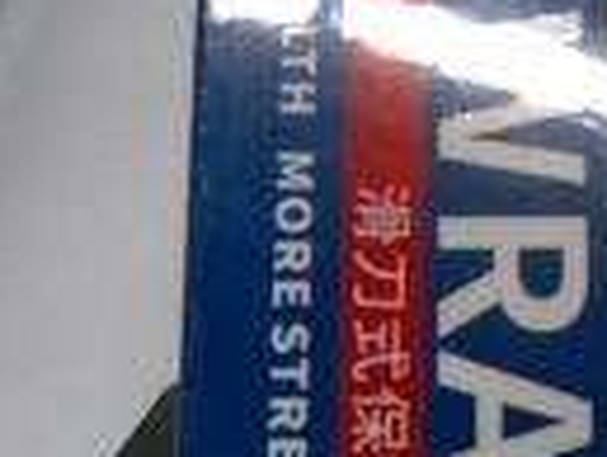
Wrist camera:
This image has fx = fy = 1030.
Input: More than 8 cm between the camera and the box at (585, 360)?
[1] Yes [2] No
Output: [2]
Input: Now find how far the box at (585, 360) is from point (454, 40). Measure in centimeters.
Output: 2.3 cm
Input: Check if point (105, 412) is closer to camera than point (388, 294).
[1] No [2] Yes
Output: [1]
